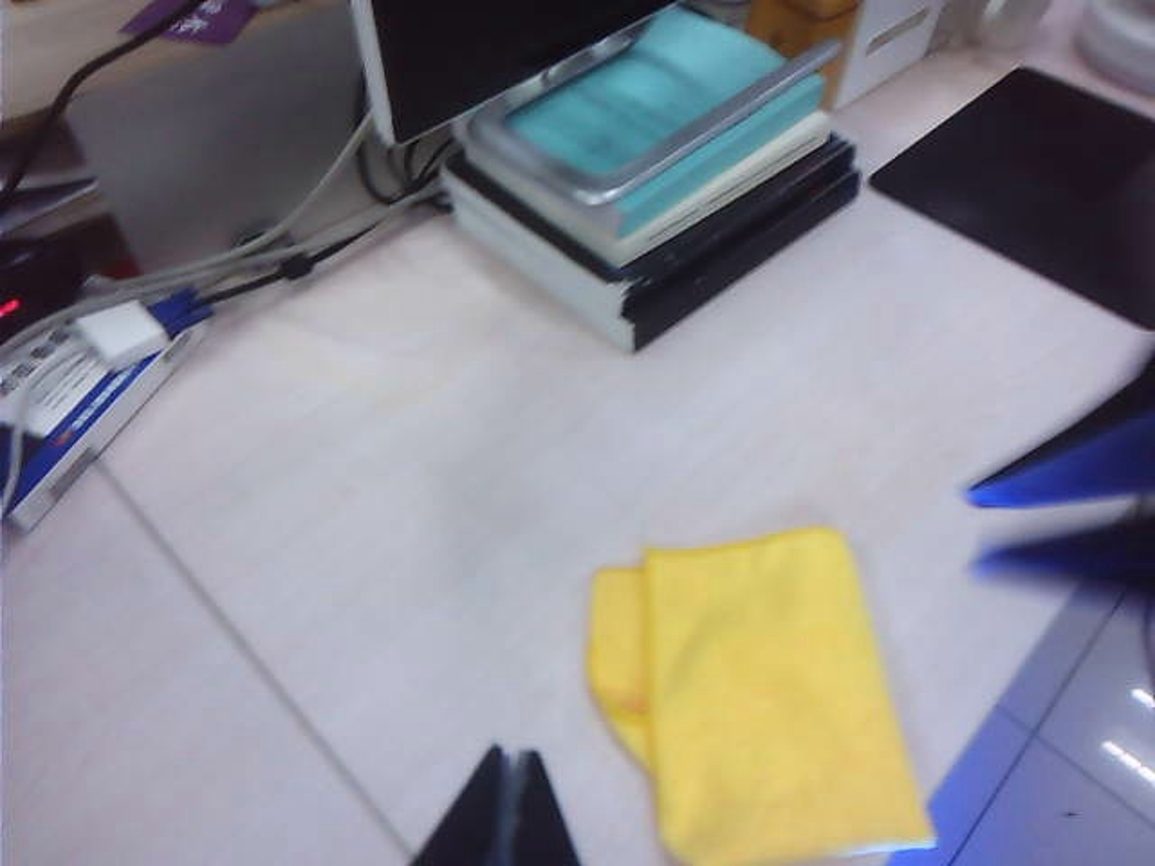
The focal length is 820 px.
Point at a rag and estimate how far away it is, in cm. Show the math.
Location: (758, 693)
Edge pixels: (624, 744), (884, 670)
Size in the image = √((884 − 624)² + (744 − 670)²) = 270 px
True size ≈ 14.4 cm
Distance from the camera = focal length × true size ÷ size in the image = 820 × 14.4 ÷ 270 = 43.7 cm
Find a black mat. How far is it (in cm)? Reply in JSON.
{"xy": [1027, 181], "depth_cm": 76.1}
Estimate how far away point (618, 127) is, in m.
0.622
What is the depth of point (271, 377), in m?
0.588
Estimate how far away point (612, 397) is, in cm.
58.7
